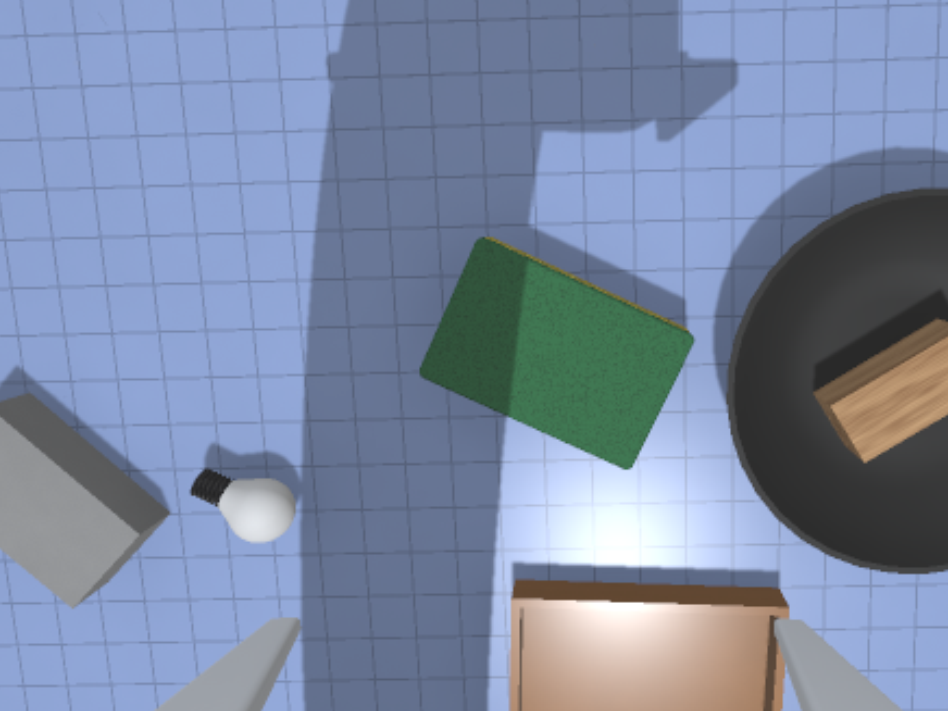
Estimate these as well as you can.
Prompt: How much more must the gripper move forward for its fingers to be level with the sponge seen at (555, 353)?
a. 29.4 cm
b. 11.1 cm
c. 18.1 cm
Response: c. 18.1 cm

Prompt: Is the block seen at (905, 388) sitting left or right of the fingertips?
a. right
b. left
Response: a. right

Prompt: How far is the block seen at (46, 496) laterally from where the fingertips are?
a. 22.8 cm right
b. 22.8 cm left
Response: b. 22.8 cm left

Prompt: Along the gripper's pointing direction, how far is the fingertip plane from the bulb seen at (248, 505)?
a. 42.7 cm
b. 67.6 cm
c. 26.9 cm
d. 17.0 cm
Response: d. 17.0 cm

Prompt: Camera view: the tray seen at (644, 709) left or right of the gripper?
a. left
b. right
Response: b. right

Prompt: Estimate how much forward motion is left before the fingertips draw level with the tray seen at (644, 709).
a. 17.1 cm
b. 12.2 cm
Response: a. 17.1 cm

